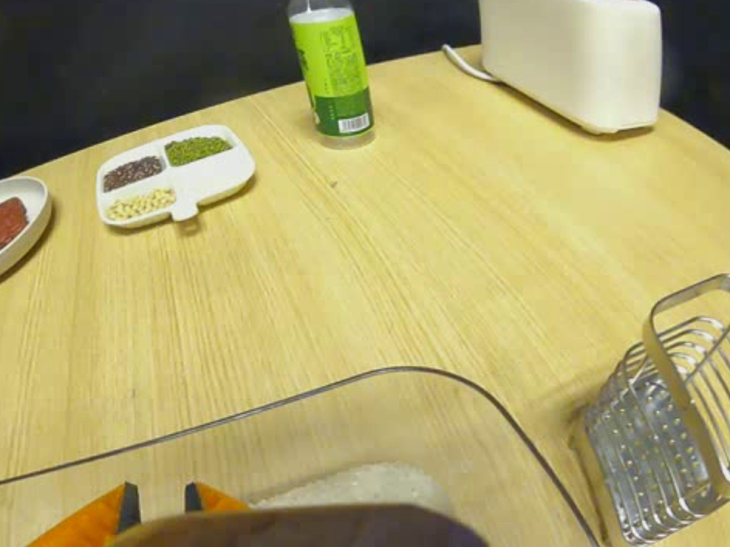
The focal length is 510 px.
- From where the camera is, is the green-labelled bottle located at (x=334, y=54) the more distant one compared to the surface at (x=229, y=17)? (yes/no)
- no
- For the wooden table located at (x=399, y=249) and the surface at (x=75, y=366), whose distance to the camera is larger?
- The wooden table located at (x=399, y=249) is more distant.
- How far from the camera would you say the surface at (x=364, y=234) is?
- 37.5 cm from the camera.
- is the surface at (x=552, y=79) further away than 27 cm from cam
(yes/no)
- yes
